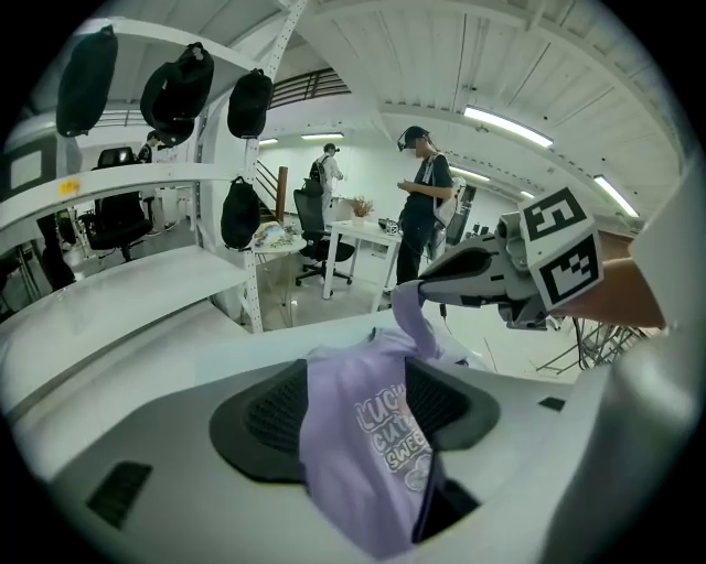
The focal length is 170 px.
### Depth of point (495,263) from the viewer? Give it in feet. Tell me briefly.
The distance from the camera to point (495,263) is 0.5 feet.

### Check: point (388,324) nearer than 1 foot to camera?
no

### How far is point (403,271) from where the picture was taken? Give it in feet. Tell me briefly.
The range from the camera to point (403,271) is 4.8 feet.

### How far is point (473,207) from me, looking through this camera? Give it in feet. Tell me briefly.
Looking through the camera, point (473,207) is about 14.6 feet away.

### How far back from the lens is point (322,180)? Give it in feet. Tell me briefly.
The distance from the camera to point (322,180) is 8.5 feet.

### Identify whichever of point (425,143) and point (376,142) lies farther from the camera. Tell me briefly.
For point (425,143) versus point (376,142), the deeper object is point (376,142).

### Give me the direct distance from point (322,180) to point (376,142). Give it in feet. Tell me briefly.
Point (376,142) lies at a distance from point (322,180) of about 6.6 feet.

